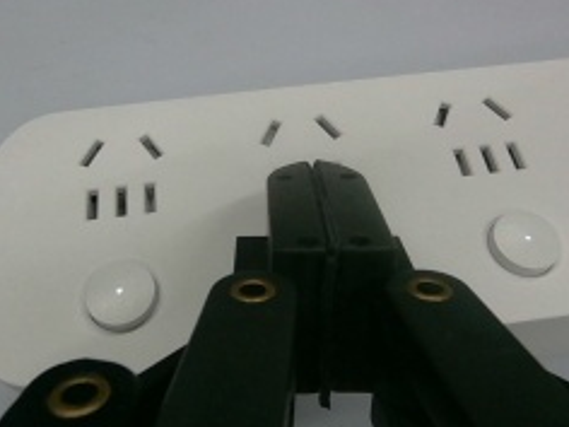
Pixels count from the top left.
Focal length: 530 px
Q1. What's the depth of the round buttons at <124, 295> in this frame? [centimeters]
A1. Looks like 10.1 centimeters.

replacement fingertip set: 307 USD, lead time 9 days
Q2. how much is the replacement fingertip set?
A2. The replacement fingertip set costs 307 USD.

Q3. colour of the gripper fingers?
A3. black, or very dark

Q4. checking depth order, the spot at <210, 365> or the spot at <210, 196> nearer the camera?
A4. That would be the spot at <210, 365>.

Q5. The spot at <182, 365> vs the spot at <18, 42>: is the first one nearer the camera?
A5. yes

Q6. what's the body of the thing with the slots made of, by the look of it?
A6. It looks like smooth moulded plastic.

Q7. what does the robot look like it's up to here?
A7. The gripper seems to be reaching toward the panel, maybe to press or touch something on it.

